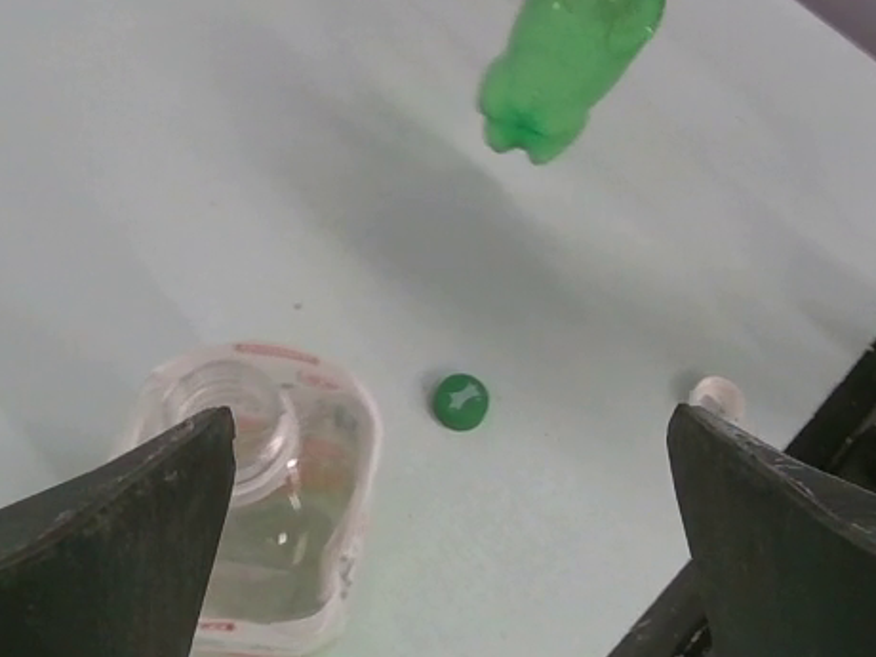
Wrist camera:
camera-nearest of the green cap at pixel [459, 400] and the green bottle at pixel [595, 4]: The green bottle
the green cap at pixel [459, 400] breadth: 30 mm
